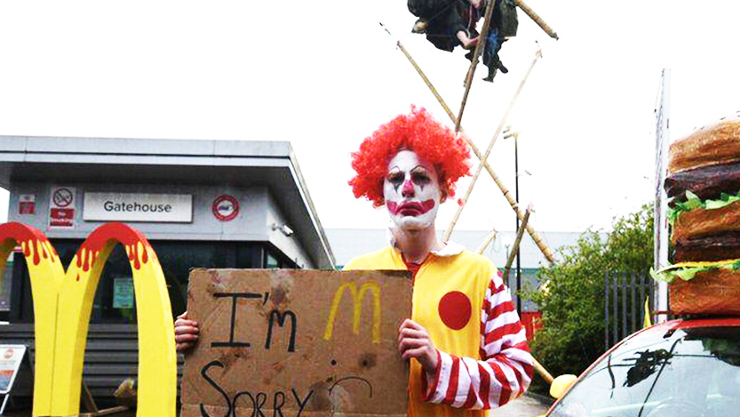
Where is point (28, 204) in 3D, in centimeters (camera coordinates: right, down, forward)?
(-586, -8, 1359)

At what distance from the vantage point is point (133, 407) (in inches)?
452

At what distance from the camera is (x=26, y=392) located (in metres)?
11.2

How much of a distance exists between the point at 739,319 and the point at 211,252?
37.1ft

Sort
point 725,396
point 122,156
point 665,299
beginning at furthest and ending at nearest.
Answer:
point 122,156
point 665,299
point 725,396

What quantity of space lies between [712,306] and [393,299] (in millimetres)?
2196

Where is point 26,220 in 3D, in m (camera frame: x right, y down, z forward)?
(-5.90, 0.21, 13.57)

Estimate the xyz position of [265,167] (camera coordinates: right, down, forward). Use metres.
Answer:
(-1.74, -0.68, 12.89)

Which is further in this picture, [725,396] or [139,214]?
[139,214]

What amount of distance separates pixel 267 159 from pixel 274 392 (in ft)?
35.2

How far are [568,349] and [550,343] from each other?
0.54 metres

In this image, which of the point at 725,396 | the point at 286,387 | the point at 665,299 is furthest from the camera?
the point at 665,299

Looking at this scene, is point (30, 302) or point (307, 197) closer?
point (30, 302)

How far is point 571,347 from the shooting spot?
13.3 m

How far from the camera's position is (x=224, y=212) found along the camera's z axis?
13.8 meters

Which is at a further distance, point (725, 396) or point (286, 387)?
point (725, 396)

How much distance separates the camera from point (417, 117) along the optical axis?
2609mm

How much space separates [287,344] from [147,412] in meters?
6.99

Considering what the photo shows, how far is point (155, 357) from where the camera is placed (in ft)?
28.1

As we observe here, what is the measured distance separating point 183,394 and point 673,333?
2.48 metres

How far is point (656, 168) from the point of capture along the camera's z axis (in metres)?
8.38

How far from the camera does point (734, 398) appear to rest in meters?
3.06

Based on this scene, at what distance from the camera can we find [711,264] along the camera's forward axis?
3714 mm
